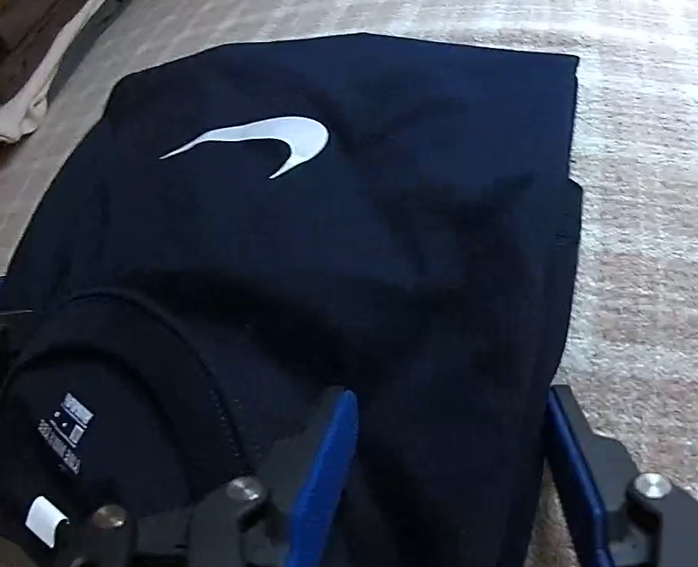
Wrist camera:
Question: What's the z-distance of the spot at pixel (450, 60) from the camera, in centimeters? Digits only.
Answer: 18.9

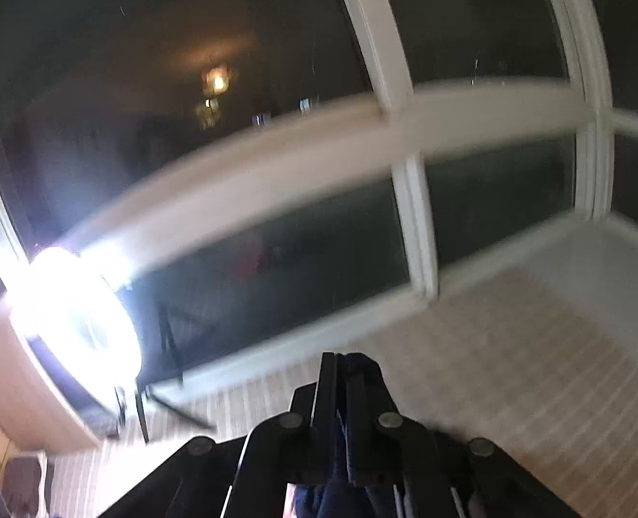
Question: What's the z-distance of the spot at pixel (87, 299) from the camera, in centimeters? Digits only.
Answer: 37.0

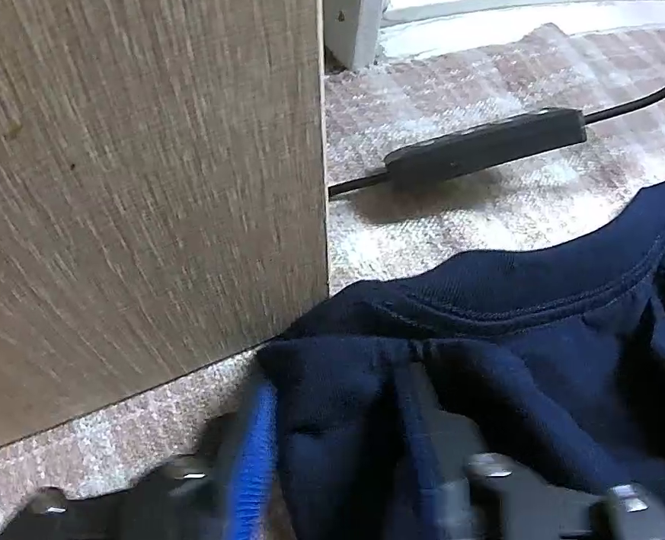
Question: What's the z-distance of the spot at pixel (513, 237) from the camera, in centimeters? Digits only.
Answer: 17.8

